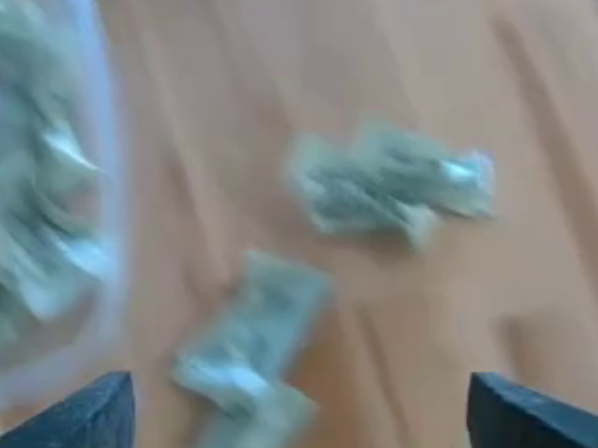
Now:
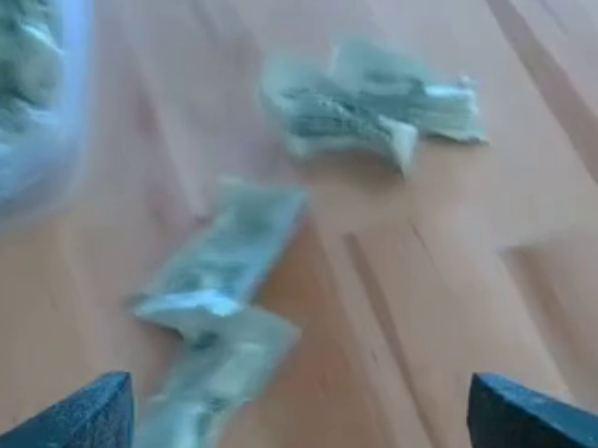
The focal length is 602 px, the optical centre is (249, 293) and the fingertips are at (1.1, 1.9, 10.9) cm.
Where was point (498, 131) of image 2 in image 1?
[503, 206]
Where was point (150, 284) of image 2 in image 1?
[185, 351]
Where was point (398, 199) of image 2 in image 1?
[408, 271]
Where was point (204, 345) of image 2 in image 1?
[235, 415]
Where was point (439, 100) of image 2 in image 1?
[453, 181]
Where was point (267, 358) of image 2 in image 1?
[290, 429]
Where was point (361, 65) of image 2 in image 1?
[384, 145]
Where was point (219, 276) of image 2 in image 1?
[247, 351]
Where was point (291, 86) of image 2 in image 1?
[317, 164]
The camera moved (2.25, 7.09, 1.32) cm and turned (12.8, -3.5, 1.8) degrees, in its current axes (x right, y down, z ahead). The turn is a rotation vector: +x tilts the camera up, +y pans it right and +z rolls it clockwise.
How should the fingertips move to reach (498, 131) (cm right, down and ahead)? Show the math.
Same point in image 1: (503, 206)
Lens distortion: small
Without the rotation = (503, 206) rotated by (-12.8, 3.5, -1.8) degrees = (544, 332)
Disparity in y = 332 - 131 = 201 px
Pixels from centre = 332 - 293 = 39 px
Depth = (focal length * move down - pixels from centre * move ahead) / disparity = (602 * 7.09 - 39 * 1.32) / 201 = (4268.18 - 51.48) / 201 = 4216.7 / 201 = 21.0 cm
Right of the camera = (x - centre x) * depth / focal length = (498 - 249) * 21.0 / 602 = 8.7 cm
Down from the camera = (y - centre y) * depth / focal length = (131 - 293) * 21.0 / 602 = -5.7 cm
Offset = (right, down, depth) - fingertips = (8.7, -5.7, 21.0) - (1.1, 1.9, 10.9) = (7.6, -7.6, 10.1) cm
Would closing now pinch that exact spot? no
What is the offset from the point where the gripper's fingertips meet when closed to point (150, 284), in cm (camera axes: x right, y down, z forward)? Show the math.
Same point in image 1: (185, 351)
Lens distortion: small
Without the rotation = (185, 351) rotated by (-12.8, 3.5, -1.8) degrees = (224, 493)
Disparity in y = 493 - 284 = 209 px
Pixels from centre = 493 - 293 = 200 px
Depth = (focal length * move down - pixels from centre * move ahead) / disparity = (602 * 7.09 - 200 * 1.32) / 209 = (4268.18 - 264) / 209 = 4004.18 / 209 = 19.2 cm
Right of the camera = (x - centre x) * depth / focal length = (150 - 249) * 19.2 / 602 = -3.2 cm
Down from the camera = (y - centre y) * depth / focal length = (284 - 293) * 19.2 / 602 = -0.3 cm
Offset = (right, down, depth) - fingertips = (-3.2, -0.3, 19.2) - (1.1, 1.9, 10.9) = (-4.3, -2.2, 8.3) cm
Would closing now pinch that exact spot? no
